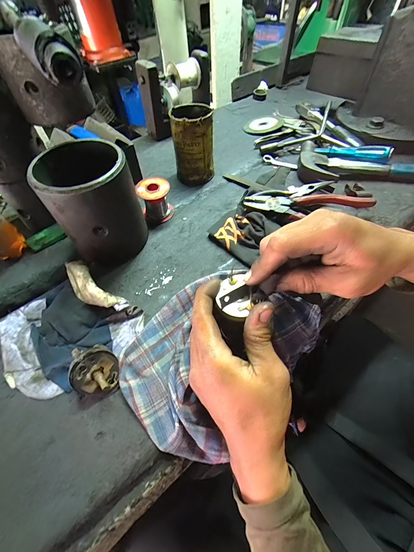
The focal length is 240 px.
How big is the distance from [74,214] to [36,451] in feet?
0.817

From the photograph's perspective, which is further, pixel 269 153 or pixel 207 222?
pixel 269 153

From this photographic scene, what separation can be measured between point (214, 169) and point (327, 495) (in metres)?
0.585

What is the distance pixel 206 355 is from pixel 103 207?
0.205m

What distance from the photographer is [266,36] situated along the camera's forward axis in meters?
1.496

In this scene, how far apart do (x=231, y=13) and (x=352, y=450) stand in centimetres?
110.4

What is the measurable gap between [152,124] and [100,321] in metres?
0.489

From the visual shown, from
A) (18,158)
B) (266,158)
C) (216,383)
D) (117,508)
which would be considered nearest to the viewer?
(216,383)

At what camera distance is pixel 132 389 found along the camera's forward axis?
9.92 inches

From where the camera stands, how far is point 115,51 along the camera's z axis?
0.645 metres

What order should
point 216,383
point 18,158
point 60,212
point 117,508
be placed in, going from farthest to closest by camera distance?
point 18,158 > point 60,212 > point 117,508 > point 216,383

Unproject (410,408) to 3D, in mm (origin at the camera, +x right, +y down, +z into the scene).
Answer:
(338, 220, 393)

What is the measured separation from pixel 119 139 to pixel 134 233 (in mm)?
188

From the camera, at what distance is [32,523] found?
0.203 meters

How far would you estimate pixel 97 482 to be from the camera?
0.707 ft

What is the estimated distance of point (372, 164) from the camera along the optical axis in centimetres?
43.6

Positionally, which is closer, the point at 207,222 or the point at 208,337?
the point at 208,337

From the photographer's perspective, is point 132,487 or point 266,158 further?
point 266,158

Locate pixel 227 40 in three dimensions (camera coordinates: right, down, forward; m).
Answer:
(0.063, -0.727, 0.729)

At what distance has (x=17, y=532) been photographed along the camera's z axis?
0.200 metres

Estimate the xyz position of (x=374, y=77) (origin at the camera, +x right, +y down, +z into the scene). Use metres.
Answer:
(0.341, -0.404, 0.481)

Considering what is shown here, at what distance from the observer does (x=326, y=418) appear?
445mm

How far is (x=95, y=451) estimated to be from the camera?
23.1 cm
